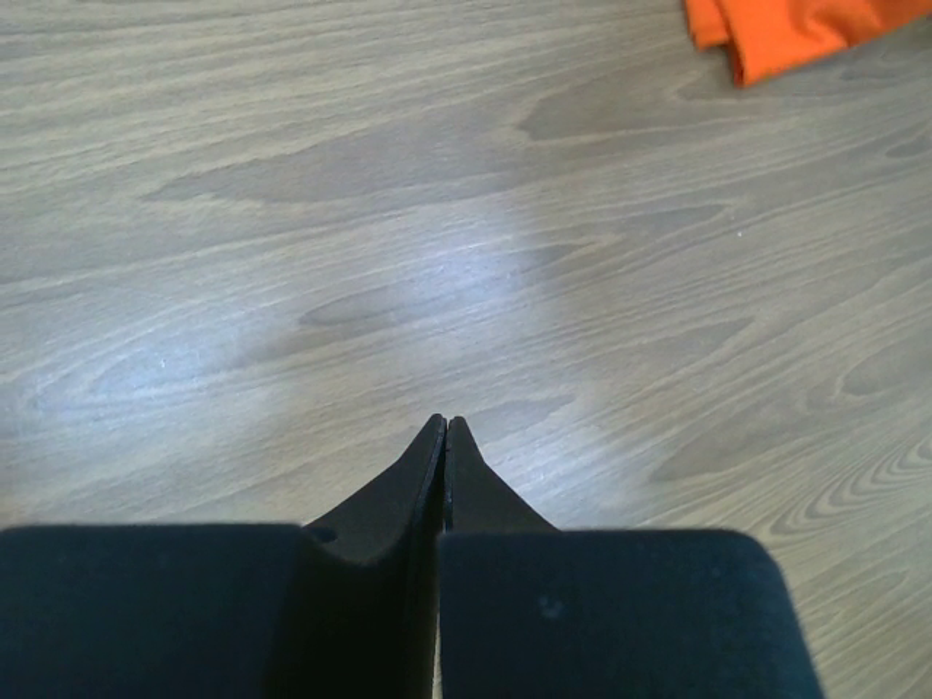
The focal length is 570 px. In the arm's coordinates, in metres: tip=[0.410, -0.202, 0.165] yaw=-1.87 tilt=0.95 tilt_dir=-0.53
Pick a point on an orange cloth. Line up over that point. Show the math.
Orange cloth: at (772, 37)
Going straight down, the gripper lands at: (369, 404)
Offset right in the picture ≈ 0.239 m
Offset up in the picture ≈ 0.221 m
Picture right, in the arm's axes = (cos(yaw), sin(yaw)) = (cos(-1.87), sin(-1.87)) = (-0.295, -0.956)
Picture up, in the arm's axes = (-sin(yaw), cos(yaw)) = (0.956, -0.295)
Move = offset right · picture right + offset up · picture up = 0.239 · (-0.295, -0.956) + 0.221 · (0.956, -0.295) = (0.141, -0.294) m
Target = tip + move = (0.410, -0.202) + (0.141, -0.294) = (0.551, -0.496) m
Distance to move = √(0.141² + (-0.294)²) = 0.326 m
Lined up already (within 0.02 m)? 0.326 ≥ 0.02, so no
